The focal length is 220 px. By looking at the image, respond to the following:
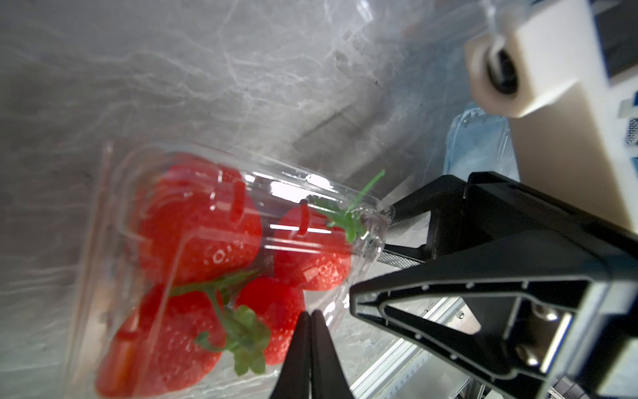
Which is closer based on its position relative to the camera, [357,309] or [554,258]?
[554,258]

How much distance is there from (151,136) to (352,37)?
0.09m

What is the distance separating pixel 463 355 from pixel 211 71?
152 millimetres

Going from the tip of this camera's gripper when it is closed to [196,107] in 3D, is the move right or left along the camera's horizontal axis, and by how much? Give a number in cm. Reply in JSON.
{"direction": "left", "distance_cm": 4.3}

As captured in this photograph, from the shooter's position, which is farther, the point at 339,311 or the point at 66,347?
the point at 339,311

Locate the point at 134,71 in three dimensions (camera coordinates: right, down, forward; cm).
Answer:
(-5.7, -3.7, 7.0)

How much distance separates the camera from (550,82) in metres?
0.07

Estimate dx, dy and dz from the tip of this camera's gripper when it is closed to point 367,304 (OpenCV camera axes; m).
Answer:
(0.026, -0.001, 0.014)

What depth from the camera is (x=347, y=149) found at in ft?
0.40

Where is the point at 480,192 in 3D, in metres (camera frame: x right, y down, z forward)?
(0.097, -0.002, 0.129)

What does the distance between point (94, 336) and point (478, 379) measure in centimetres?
17.1

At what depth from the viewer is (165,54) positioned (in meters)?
0.07

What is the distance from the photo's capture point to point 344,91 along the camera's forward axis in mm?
107

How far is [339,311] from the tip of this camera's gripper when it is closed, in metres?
0.09

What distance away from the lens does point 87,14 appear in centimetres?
6.2

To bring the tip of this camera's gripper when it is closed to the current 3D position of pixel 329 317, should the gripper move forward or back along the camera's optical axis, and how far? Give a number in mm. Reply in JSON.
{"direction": "forward", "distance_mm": 75}

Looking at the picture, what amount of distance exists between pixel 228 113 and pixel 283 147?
2.7 centimetres

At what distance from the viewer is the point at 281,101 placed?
95 millimetres

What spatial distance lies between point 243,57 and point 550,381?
167 millimetres

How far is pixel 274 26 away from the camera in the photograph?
0.08 metres

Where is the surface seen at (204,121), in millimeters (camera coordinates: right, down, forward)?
(-41, -27, 84)

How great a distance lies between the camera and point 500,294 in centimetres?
8.5

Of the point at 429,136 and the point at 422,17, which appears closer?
the point at 422,17

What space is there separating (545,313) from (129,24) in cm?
17.2

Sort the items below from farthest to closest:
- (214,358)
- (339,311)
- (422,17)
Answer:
(339,311)
(422,17)
(214,358)

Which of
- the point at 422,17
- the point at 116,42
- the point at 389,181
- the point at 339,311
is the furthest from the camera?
the point at 339,311

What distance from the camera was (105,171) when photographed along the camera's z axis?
77 mm
